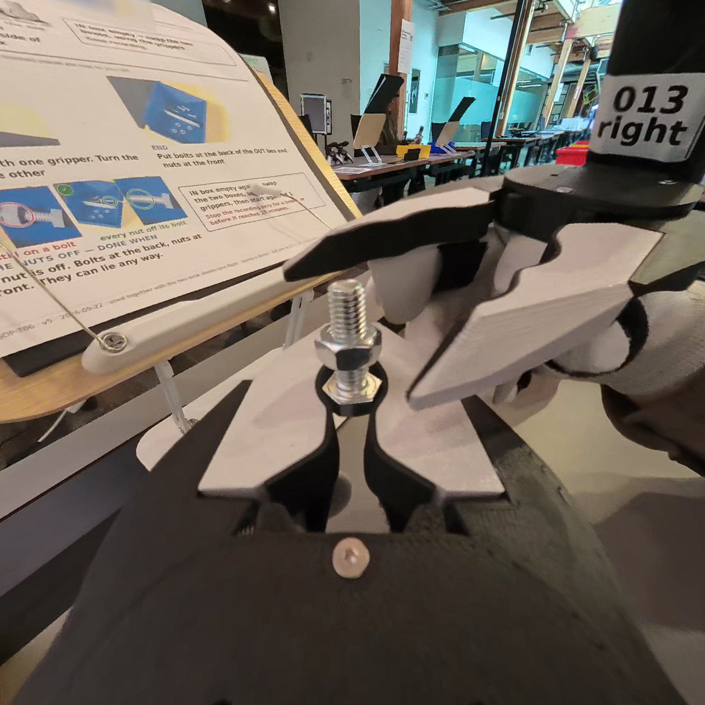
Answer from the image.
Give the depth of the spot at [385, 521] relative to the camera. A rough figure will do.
approx. 25 centimeters
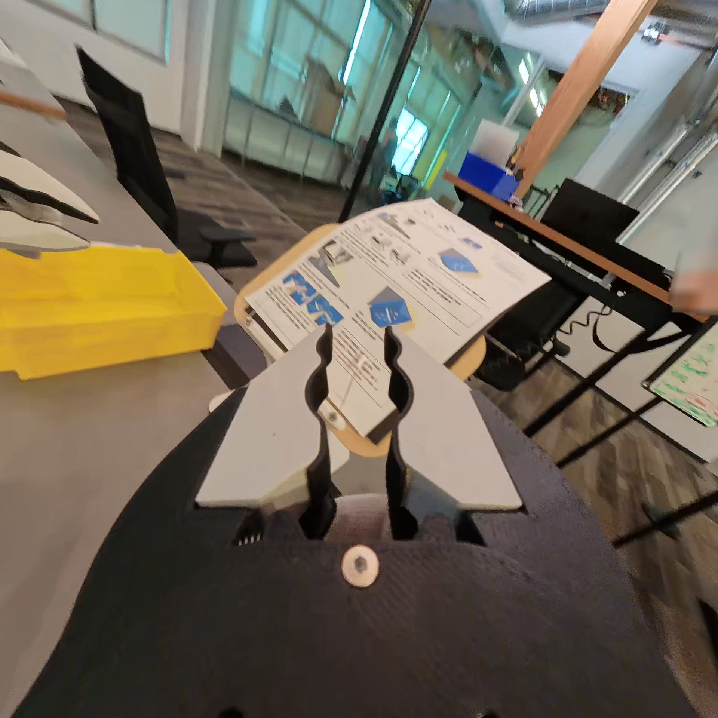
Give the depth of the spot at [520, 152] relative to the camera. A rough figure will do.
approx. 212 centimeters
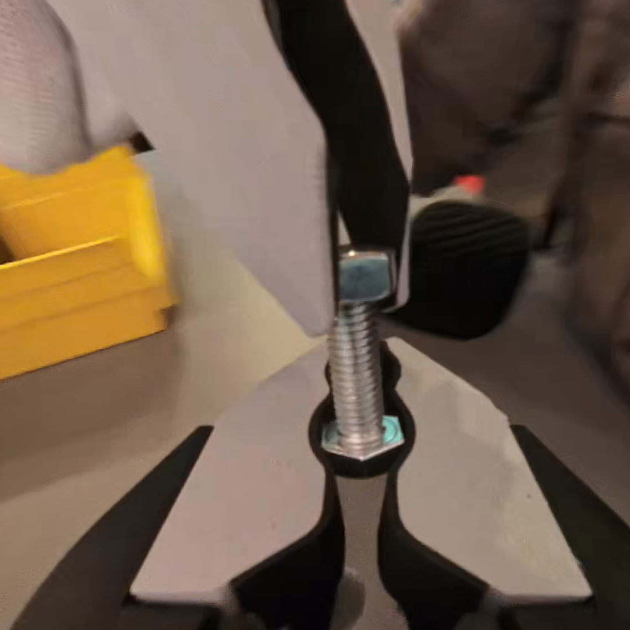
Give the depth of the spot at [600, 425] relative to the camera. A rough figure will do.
approx. 29 centimeters
